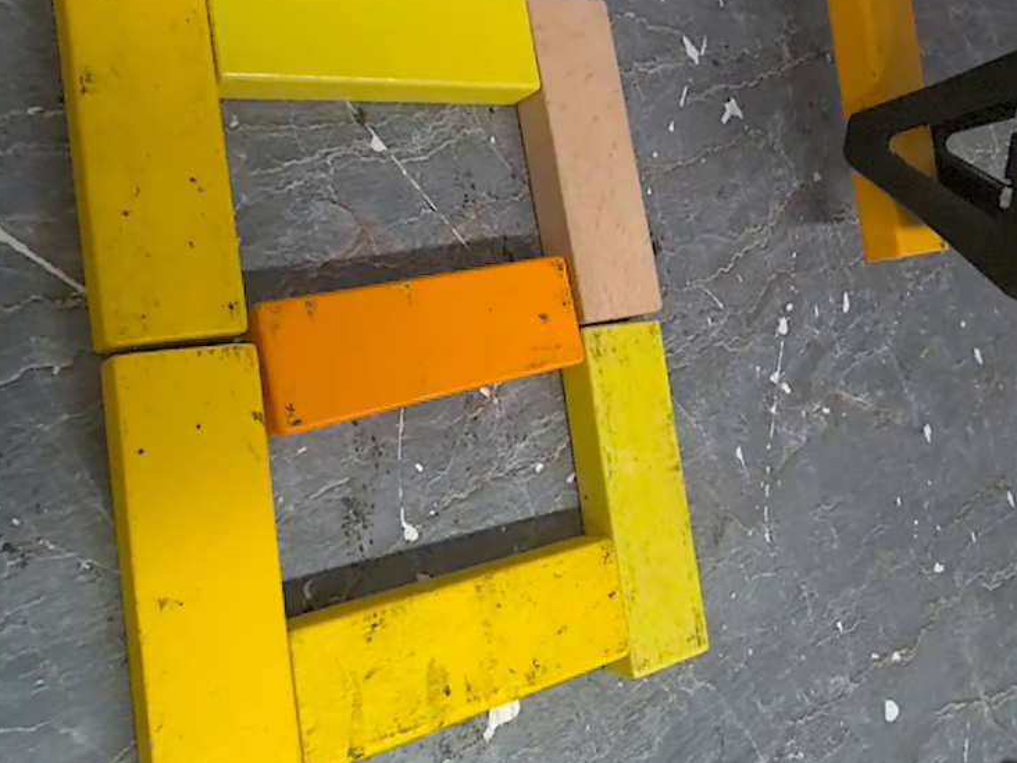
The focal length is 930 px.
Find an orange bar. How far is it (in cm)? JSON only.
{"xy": [406, 342], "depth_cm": 22.4}
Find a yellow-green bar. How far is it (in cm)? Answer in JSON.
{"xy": [323, 29], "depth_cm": 22.3}
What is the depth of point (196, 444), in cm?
19.3
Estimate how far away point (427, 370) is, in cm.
22.5
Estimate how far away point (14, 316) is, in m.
0.190
